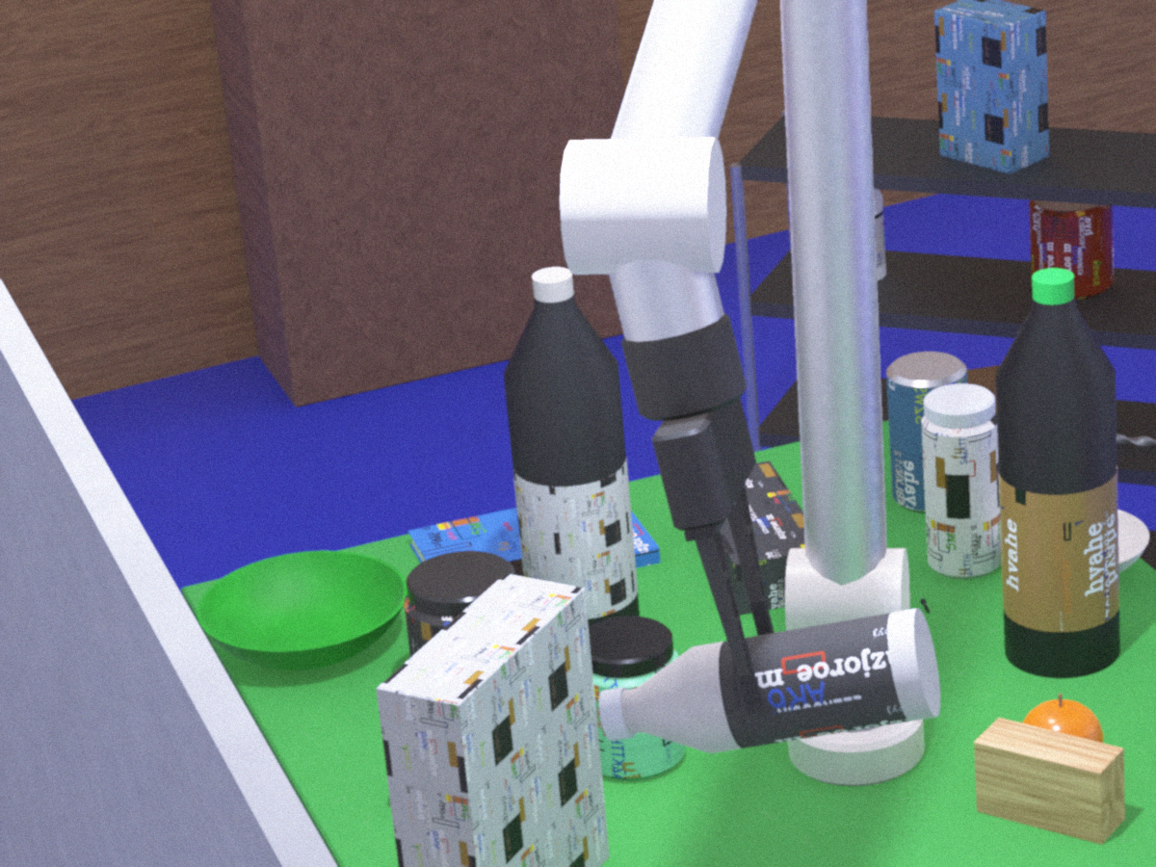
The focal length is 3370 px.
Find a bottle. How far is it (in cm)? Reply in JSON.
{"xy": [1058, 490], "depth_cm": 247.9}
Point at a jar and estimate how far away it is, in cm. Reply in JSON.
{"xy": [961, 481], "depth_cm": 265.7}
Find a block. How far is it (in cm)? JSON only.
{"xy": [1050, 780], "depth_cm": 233.7}
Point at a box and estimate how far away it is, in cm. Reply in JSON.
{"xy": [498, 736], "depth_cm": 220.5}
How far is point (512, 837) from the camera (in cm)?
224.2
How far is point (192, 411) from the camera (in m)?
5.166
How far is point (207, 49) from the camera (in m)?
5.117
